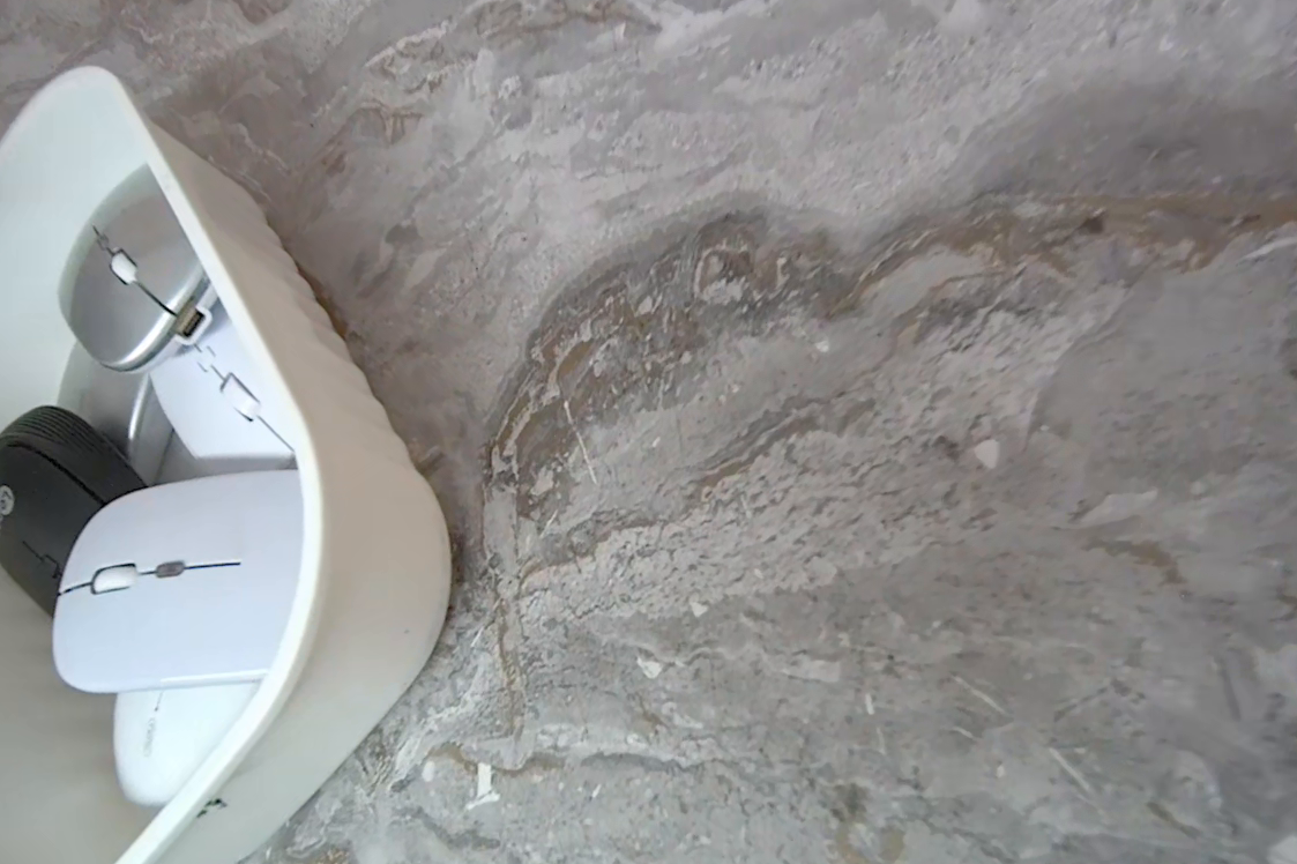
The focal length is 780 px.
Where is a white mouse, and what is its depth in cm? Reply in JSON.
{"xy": [179, 582], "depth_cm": 21.6}
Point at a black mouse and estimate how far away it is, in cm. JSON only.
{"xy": [56, 471], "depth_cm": 26.7}
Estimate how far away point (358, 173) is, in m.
0.297
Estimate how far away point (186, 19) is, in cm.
38.3
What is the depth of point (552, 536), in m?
0.225
